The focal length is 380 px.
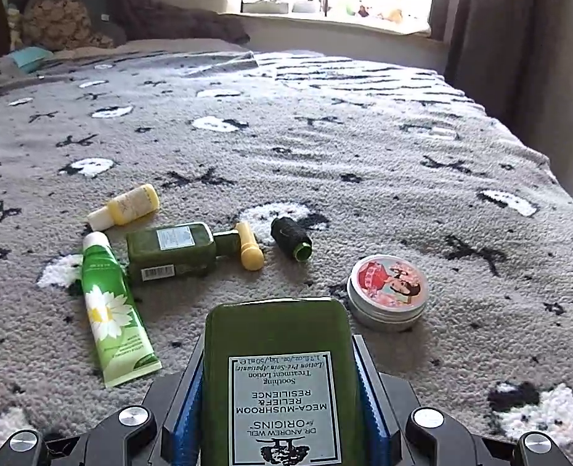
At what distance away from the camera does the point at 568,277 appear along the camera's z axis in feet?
1.156

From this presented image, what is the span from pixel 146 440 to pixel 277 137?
55.5 centimetres

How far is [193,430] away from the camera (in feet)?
0.271

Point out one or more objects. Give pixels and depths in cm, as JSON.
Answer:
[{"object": "round pink tin", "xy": [389, 290], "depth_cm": 29.0}, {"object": "grey blanket", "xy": [402, 169], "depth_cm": 52.3}, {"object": "green daisy tube", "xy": [112, 305], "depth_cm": 28.5}, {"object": "black spool", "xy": [292, 237], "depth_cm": 34.6}, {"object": "small yellow bottle", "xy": [124, 208], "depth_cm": 37.8}]

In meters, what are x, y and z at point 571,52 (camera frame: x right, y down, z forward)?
(1.220, -0.793, 1.145)

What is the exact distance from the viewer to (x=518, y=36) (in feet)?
4.052

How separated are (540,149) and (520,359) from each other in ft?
5.301

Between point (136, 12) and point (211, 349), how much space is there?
5.921 ft

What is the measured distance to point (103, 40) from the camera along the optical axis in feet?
4.562

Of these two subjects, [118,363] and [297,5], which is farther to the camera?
[297,5]

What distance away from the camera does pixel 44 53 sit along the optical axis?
3.985ft

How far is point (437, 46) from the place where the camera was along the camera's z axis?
147.1cm

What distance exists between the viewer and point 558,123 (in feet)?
4.260

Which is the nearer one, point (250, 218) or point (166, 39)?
point (250, 218)

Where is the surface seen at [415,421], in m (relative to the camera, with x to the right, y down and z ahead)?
(0.029, 0.041, 0.073)

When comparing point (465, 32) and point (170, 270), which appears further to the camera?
point (465, 32)

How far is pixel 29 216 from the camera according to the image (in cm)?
39.7

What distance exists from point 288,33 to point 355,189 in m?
1.350
